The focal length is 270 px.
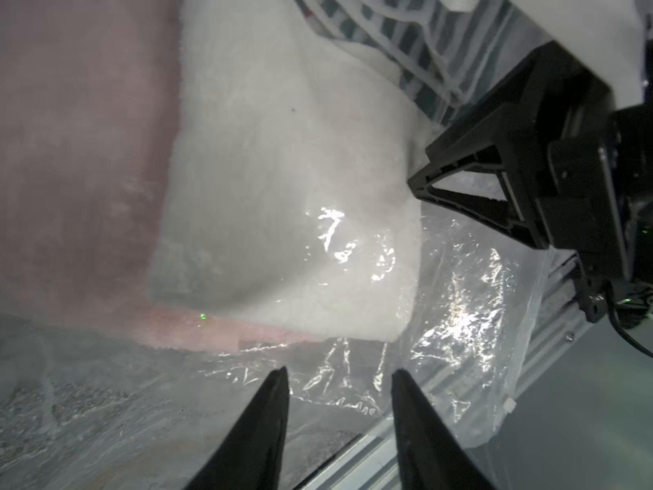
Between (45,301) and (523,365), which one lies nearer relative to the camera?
(45,301)

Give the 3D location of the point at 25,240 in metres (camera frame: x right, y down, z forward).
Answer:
(-0.161, -0.003, 0.157)

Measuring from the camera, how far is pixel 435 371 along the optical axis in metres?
0.257

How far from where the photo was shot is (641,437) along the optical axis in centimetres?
38.5

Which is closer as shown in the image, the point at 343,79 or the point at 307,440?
the point at 343,79

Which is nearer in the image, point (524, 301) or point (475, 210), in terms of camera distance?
point (475, 210)

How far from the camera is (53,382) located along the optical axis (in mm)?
172

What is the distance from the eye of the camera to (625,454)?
0.377 meters

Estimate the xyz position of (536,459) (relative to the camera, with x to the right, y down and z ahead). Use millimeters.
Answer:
(247, 236, 318)

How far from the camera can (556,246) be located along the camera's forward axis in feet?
0.415

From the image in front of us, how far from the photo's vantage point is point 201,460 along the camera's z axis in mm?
206

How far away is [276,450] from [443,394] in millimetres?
231

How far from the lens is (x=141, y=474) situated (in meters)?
0.195

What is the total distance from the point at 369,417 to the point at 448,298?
0.121m

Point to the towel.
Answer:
[286, 190]

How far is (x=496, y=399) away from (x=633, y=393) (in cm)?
26.1

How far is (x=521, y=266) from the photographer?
10.60 inches

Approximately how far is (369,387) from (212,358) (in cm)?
13.0
